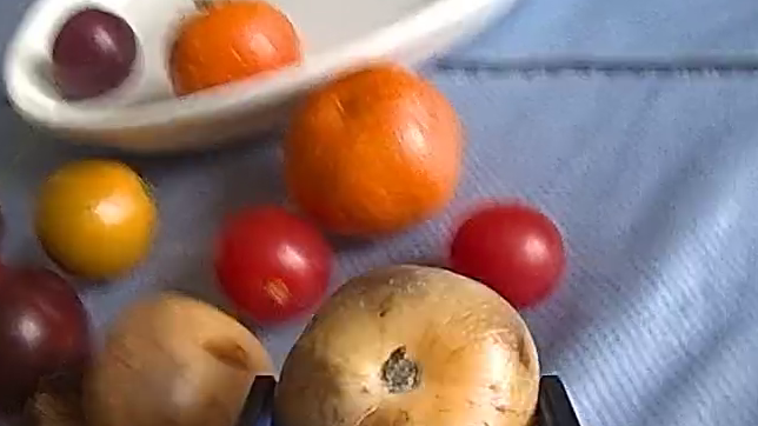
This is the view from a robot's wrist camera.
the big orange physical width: 4.8 centimeters
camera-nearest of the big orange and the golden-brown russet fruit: the golden-brown russet fruit
